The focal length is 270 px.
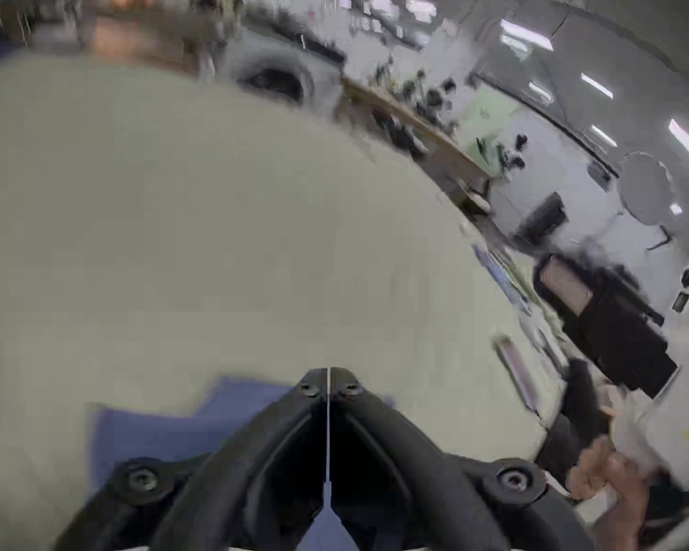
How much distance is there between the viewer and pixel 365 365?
0.277 metres

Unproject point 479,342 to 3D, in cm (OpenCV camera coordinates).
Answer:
(24.4, 12.3, 43.8)

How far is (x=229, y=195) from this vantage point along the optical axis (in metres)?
0.334

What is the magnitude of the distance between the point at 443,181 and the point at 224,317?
5112mm

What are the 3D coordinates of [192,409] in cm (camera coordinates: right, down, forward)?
(-10.9, 10.2, 16.1)

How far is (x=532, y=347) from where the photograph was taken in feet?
1.833

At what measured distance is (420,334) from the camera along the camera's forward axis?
363 millimetres

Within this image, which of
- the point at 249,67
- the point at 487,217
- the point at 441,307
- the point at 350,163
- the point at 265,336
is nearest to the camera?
the point at 265,336

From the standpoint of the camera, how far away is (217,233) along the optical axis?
0.280 meters

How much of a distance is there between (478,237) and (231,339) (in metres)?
0.946

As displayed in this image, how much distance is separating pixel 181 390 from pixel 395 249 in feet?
1.335

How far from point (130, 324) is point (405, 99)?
5.846 meters

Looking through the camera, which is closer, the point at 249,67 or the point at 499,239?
the point at 249,67

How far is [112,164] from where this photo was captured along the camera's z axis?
238 millimetres

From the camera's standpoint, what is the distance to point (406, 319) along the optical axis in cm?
36.7

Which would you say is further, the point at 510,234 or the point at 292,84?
the point at 510,234

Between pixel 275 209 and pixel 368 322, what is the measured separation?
205 millimetres

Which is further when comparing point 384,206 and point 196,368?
point 384,206

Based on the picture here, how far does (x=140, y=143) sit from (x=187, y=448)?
40.8 cm

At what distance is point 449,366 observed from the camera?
35.0cm

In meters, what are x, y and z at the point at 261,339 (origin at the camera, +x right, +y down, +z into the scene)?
(-0.075, 0.060, 0.232)

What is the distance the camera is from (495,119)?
152.23 inches

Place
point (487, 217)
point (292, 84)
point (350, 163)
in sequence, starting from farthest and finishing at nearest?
1. point (487, 217)
2. point (292, 84)
3. point (350, 163)
